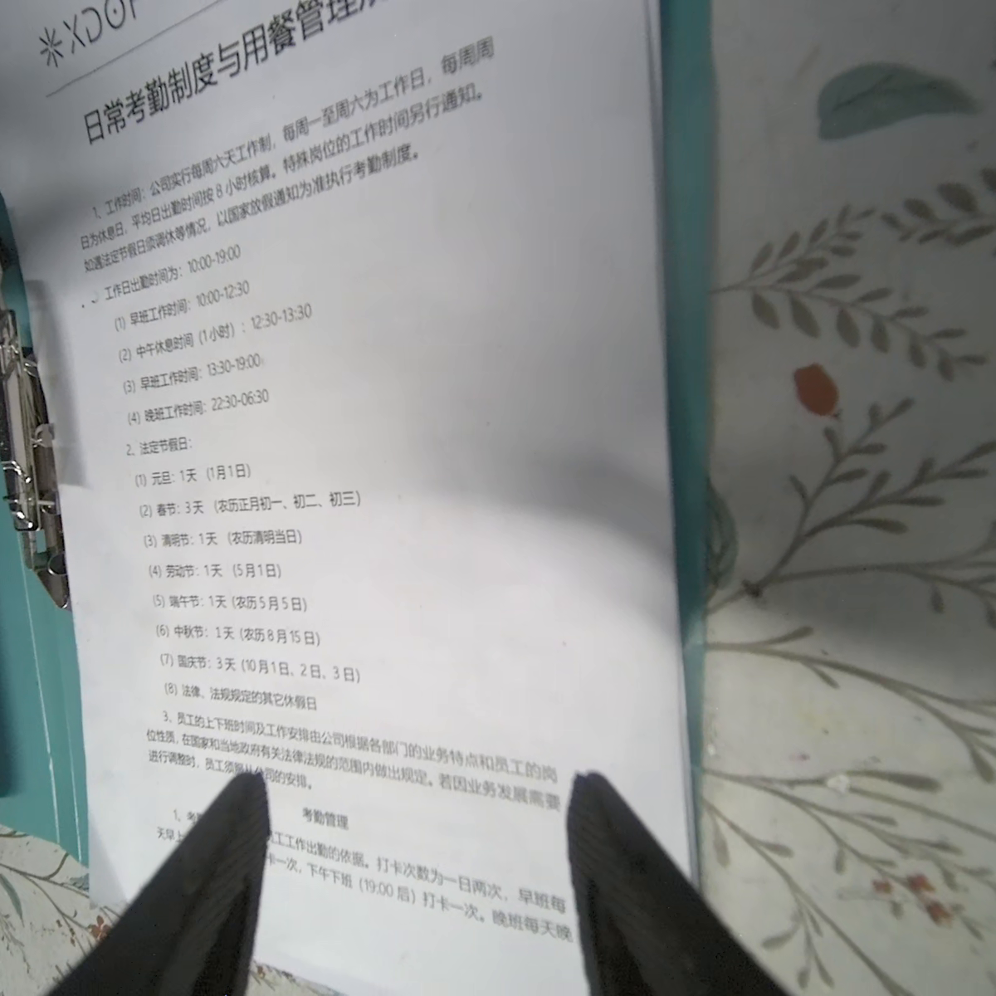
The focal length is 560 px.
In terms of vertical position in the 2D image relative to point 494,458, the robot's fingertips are further down.
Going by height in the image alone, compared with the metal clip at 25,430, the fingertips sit lower.
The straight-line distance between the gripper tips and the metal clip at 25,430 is 7.2 inches.
